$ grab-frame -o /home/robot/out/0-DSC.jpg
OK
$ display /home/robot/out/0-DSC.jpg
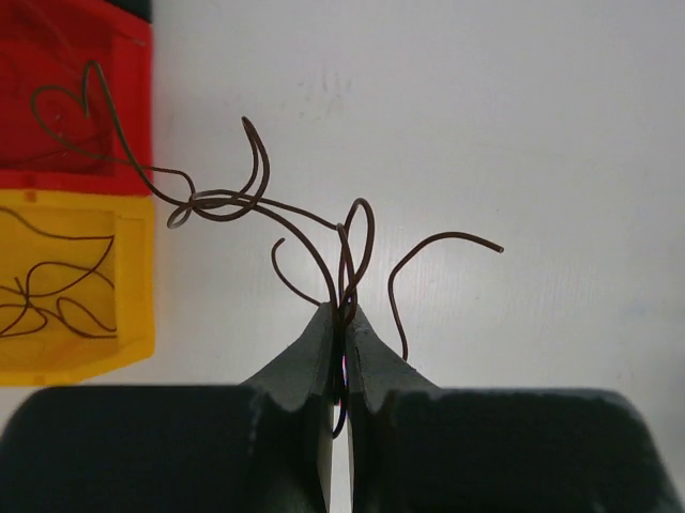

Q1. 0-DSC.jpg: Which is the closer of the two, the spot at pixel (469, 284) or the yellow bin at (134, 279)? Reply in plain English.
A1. Of the spot at pixel (469, 284) and the yellow bin at (134, 279), nearest the camera position is the yellow bin at (134, 279).

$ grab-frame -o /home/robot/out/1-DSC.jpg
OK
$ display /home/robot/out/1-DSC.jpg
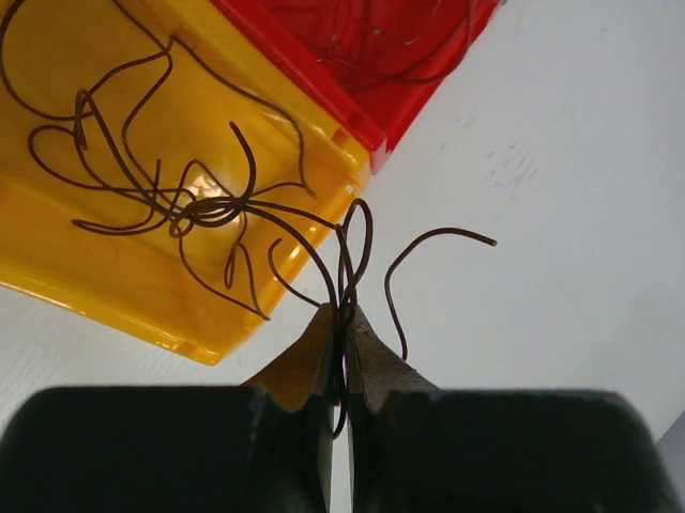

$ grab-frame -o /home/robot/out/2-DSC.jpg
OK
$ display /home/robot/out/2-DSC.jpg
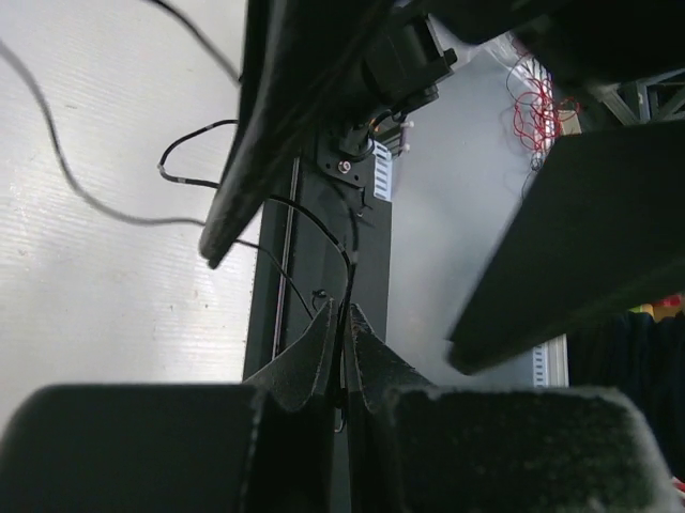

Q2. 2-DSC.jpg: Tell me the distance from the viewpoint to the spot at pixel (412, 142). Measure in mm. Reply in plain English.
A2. Along the camera's viewing axis, the spot at pixel (412, 142) is 566 mm out.

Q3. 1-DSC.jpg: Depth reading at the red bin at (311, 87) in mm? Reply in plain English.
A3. The camera's distance to the red bin at (311, 87) comes out to 161 mm.

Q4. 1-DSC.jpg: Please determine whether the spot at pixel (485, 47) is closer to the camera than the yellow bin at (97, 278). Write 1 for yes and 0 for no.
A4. 0

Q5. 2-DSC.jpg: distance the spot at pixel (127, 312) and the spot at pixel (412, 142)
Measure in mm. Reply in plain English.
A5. The vector from the spot at pixel (127, 312) to the spot at pixel (412, 142) has a length of 409 mm.

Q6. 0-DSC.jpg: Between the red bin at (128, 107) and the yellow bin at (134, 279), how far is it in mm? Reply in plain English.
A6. Straight-line distance, the yellow bin at (134, 279) to the red bin at (128, 107): 121 mm.

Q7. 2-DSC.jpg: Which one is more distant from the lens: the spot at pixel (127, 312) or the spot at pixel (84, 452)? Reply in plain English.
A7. Between the spot at pixel (127, 312) and the spot at pixel (84, 452), the one lying at greater depth is the spot at pixel (127, 312).

